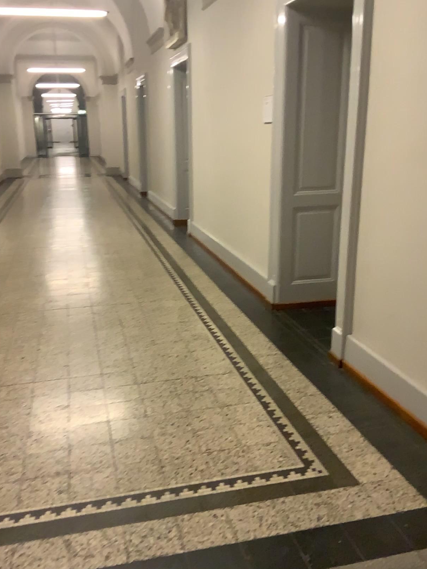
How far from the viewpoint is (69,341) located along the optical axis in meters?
3.96

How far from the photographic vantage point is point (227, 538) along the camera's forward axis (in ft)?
6.86

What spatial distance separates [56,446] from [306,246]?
106 inches

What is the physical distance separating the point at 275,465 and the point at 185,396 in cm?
81

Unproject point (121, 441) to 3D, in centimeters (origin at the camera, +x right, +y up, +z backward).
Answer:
(-45, -76, -273)

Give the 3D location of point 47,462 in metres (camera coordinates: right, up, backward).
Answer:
(-0.75, -0.81, -2.56)

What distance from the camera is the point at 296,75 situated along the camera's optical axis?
13.8 feet

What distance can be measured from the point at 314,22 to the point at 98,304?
280 centimetres

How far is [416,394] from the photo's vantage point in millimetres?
2835

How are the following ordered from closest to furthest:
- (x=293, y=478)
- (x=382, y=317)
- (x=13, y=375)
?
(x=293, y=478), (x=382, y=317), (x=13, y=375)

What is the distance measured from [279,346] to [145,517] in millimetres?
1887

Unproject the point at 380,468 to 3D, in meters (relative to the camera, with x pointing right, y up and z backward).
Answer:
(0.74, -0.81, -2.50)

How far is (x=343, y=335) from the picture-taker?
3.57 metres

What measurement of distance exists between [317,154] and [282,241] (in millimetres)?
745

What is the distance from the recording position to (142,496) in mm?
2329

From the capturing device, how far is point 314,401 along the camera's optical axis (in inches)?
122

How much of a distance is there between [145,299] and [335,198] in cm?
182

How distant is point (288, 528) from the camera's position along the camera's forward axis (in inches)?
84.3

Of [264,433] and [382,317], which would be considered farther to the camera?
[382,317]

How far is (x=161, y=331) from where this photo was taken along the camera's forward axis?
416cm

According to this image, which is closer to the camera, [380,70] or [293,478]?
[293,478]

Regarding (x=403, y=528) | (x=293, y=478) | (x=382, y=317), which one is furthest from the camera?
(x=382, y=317)

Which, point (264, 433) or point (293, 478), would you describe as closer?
point (293, 478)
